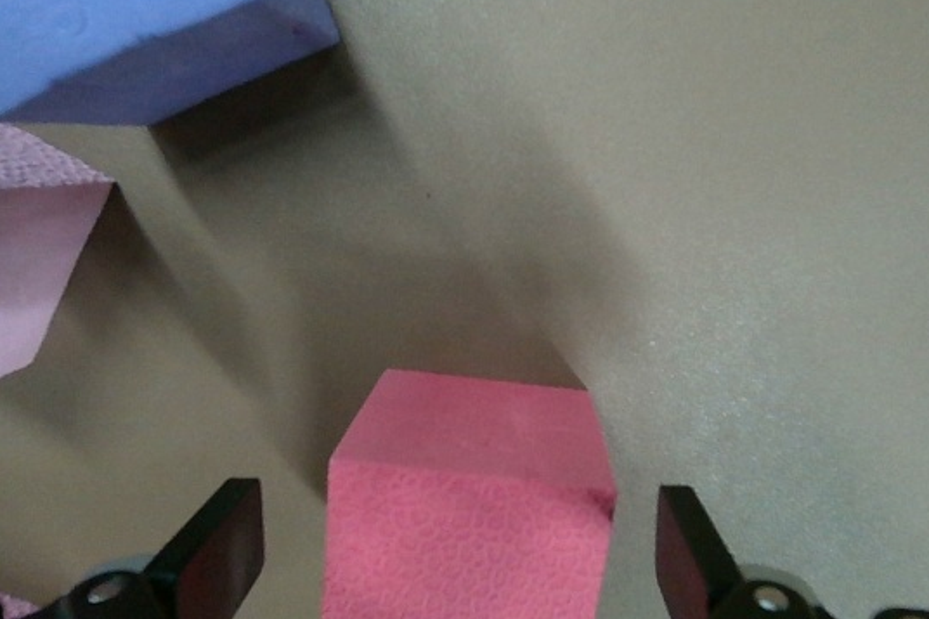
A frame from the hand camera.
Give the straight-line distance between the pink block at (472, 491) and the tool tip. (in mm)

30 mm in a straight line.

